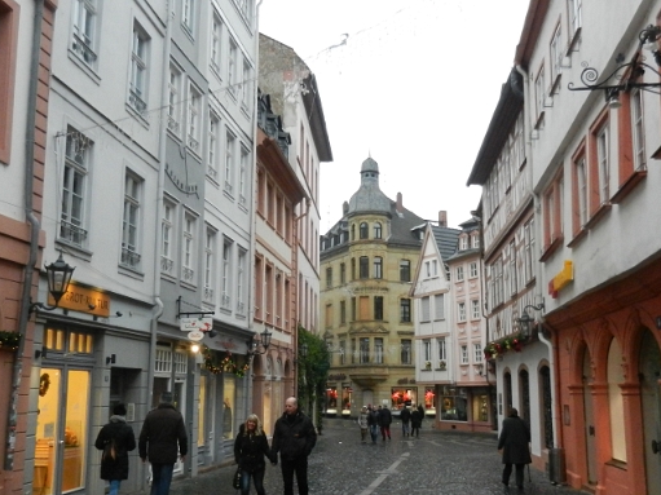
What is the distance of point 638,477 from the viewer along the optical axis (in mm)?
12880

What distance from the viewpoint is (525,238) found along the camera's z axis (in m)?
23.0

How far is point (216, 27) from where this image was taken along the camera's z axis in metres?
23.3

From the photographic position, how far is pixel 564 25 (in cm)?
1674

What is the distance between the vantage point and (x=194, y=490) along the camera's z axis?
16.6m

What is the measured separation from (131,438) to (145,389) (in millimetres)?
4309

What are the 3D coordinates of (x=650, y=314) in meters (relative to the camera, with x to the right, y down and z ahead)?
(4.49, 0.95, 12.06)

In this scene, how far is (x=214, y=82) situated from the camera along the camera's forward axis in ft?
73.7

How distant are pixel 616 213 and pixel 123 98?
8883 mm

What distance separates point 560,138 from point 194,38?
9.17m

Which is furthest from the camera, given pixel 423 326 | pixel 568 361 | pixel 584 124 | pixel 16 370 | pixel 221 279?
pixel 423 326

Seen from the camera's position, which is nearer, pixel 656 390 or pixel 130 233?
pixel 656 390

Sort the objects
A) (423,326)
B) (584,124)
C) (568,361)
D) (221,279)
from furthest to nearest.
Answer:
1. (423,326)
2. (221,279)
3. (568,361)
4. (584,124)

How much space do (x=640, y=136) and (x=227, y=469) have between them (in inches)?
567

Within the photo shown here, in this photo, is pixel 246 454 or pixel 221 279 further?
pixel 221 279

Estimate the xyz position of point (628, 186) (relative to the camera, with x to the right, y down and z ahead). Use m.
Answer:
(4.01, -0.82, 11.61)

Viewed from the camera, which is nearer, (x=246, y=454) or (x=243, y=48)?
(x=246, y=454)

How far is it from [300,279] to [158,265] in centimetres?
2107

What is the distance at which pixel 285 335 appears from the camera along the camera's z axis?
3294 centimetres

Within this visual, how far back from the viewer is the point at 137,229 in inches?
657

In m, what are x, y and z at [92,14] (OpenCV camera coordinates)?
(-4.05, -3.96, 14.81)

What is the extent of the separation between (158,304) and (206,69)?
22.9 feet

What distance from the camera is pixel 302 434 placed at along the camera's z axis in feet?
39.8
